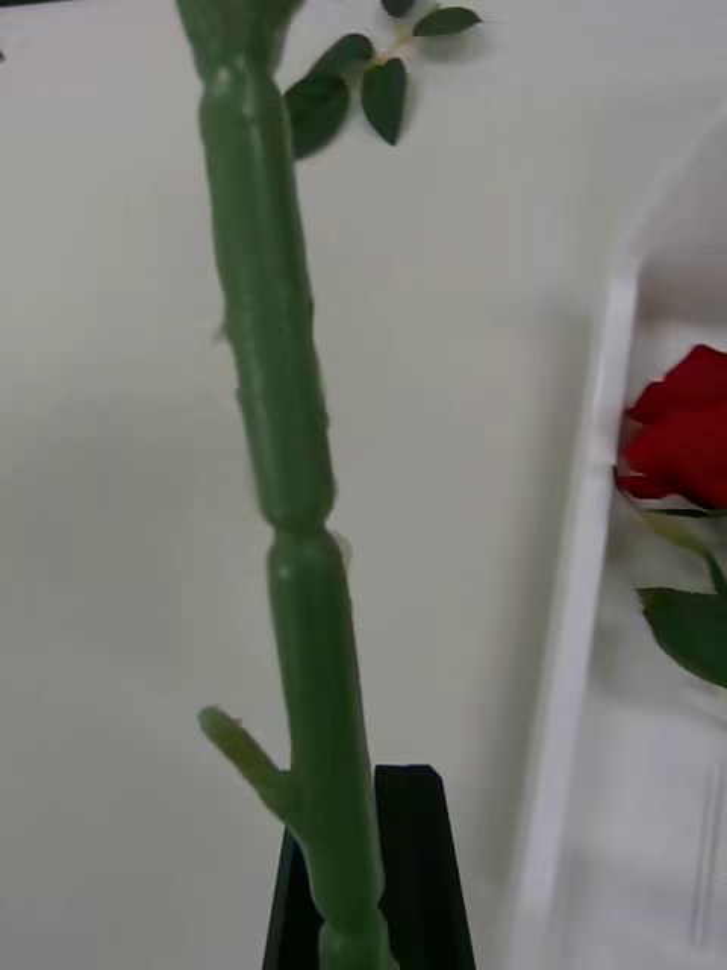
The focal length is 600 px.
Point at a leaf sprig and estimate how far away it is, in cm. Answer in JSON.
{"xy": [318, 106], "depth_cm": 38.6}
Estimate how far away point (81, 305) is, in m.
0.431
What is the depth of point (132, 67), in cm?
46.2
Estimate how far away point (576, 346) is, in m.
0.309
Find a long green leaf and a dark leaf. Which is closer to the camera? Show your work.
Long green leaf: at (692, 631), depth ≈ 24.3 cm
Dark leaf: at (382, 96), depth ≈ 37.2 cm
Comparison: 24.3 < 37.2
Closer: long green leaf
